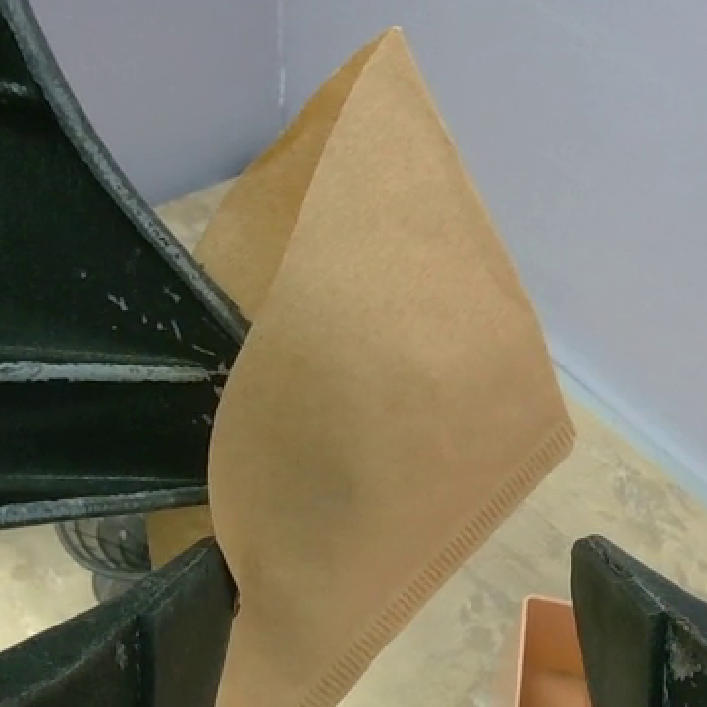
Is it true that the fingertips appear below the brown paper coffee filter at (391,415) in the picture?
Yes.
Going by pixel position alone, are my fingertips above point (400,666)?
Yes.
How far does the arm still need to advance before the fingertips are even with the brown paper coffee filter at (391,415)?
Around 18 mm to go.
